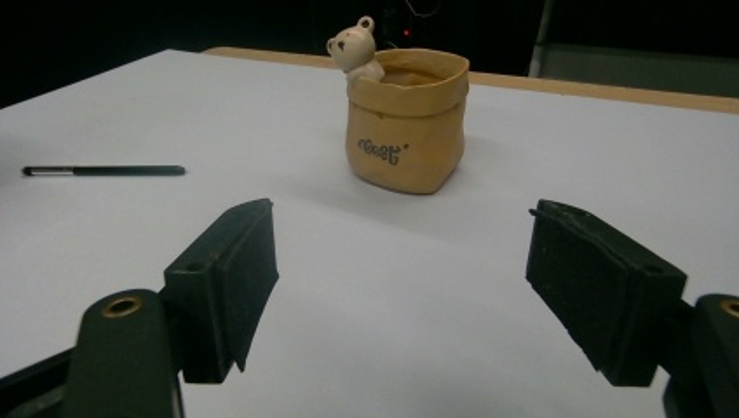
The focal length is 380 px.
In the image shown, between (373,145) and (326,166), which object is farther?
(326,166)

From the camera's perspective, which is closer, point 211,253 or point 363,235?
point 211,253

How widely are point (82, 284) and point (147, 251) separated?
37 mm

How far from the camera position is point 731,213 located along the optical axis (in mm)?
222

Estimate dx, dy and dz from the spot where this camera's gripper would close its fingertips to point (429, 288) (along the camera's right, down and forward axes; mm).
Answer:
(23, 35, 84)

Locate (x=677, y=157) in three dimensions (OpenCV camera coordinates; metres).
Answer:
(0.224, -0.037, 0.273)

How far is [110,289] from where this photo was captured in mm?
215

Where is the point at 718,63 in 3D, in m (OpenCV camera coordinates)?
(1.146, -0.475, 1.235)

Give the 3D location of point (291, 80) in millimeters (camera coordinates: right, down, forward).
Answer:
(-94, -156, 462)

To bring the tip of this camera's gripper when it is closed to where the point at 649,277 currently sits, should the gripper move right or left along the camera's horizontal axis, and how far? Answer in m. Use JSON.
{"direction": "right", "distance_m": 0.039}

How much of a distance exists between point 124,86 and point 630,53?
1571 millimetres

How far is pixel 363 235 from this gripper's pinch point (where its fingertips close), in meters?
0.12

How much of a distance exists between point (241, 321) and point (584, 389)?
0.14 metres

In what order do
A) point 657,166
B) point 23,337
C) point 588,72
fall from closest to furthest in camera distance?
point 23,337, point 657,166, point 588,72

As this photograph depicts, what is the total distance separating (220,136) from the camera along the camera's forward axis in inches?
14.09

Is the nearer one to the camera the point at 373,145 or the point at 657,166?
the point at 373,145

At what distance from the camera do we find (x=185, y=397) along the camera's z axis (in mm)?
159

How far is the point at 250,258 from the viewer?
0.275 feet

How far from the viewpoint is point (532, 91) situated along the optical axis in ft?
1.26

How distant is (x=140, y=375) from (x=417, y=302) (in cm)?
15.2

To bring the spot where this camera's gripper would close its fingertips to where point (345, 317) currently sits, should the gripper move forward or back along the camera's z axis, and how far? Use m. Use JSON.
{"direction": "forward", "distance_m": 0.074}

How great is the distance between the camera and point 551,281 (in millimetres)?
90

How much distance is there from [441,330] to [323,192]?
0.445 ft

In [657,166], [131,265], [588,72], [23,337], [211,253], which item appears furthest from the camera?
[588,72]

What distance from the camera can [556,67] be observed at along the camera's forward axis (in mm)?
1504

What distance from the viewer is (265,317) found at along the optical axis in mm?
190
